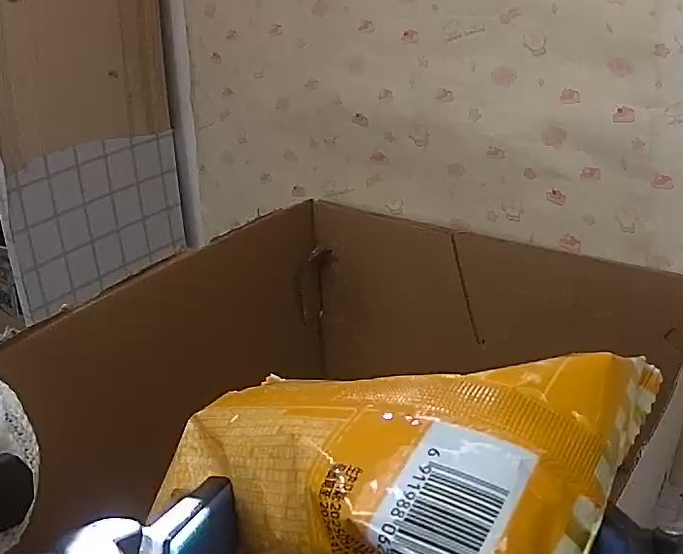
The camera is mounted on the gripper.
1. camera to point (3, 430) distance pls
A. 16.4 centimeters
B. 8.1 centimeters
A. 16.4 centimeters
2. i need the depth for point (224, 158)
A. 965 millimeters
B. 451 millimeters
B. 451 millimeters
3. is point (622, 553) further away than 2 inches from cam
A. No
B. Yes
B. Yes
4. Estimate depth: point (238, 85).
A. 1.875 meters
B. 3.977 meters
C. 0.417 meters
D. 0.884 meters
C. 0.417 meters
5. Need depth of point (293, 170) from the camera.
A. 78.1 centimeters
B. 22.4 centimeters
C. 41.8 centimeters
C. 41.8 centimeters
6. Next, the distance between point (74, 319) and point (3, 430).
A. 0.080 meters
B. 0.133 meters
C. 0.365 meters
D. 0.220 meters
B. 0.133 meters
